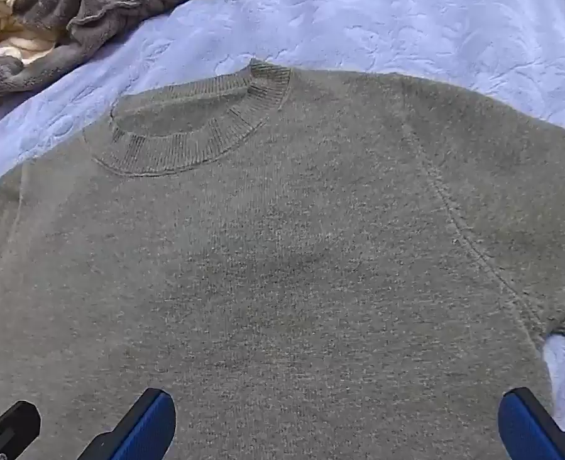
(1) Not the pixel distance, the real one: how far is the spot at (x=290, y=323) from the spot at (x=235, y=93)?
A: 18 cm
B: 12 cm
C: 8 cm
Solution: A
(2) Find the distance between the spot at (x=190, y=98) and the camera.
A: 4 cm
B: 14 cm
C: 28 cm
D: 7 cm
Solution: C
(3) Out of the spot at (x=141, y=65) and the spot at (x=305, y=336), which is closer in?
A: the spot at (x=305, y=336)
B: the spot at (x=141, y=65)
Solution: A
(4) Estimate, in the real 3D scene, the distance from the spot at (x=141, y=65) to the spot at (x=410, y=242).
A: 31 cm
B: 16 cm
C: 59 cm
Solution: A
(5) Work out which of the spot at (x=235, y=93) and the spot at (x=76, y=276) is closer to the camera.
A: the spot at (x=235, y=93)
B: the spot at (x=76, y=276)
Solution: B
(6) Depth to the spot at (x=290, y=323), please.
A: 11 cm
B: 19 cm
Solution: B
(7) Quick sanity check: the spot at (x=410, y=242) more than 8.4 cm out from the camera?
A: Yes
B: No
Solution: A
